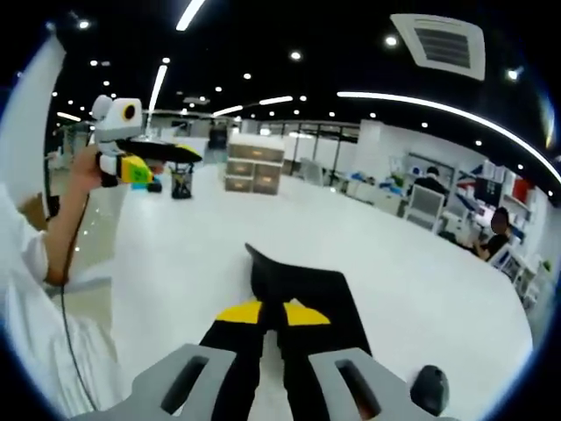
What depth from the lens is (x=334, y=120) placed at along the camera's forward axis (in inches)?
204.27

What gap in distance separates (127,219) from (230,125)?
6393mm

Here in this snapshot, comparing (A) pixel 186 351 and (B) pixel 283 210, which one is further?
(B) pixel 283 210

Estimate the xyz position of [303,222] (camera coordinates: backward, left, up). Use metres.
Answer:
(-0.566, -0.084, -0.016)

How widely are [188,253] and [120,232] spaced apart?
0.651 ft

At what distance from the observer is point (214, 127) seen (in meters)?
5.77

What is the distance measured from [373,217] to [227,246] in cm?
68.8

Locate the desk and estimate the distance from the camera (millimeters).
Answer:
(175, 254), 306 millimeters

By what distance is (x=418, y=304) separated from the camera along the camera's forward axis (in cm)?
25.0

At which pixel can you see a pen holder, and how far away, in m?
(181, 181), 0.583 m

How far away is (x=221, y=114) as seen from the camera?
5859 mm

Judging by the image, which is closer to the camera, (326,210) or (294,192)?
(326,210)

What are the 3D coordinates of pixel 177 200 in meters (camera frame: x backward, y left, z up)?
(-0.568, 0.336, 0.057)

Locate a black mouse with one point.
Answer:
(427, 388)

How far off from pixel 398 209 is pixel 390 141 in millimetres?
3078

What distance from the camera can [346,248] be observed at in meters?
0.44

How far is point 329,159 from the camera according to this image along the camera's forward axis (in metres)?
5.68

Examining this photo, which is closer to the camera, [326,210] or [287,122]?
[326,210]

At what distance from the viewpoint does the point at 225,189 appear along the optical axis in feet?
2.41

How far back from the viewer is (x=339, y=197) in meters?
1.02
